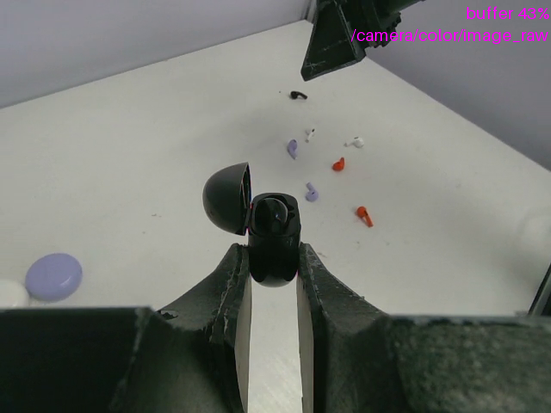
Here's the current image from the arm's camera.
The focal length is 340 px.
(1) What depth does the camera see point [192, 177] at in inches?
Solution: 18.5 inches
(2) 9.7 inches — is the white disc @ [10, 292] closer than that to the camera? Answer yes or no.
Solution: no
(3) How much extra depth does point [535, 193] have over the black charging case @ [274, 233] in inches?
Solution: 18.0 inches
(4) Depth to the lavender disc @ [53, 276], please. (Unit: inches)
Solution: 13.3 inches
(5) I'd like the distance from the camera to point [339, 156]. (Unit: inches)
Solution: 21.6 inches
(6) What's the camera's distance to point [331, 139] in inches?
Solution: 22.5 inches
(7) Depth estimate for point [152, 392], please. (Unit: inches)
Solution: 1.6 inches
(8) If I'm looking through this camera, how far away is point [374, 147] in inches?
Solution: 22.7 inches
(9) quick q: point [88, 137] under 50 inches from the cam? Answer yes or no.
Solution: yes
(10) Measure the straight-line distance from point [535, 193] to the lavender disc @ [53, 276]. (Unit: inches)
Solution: 28.5 inches
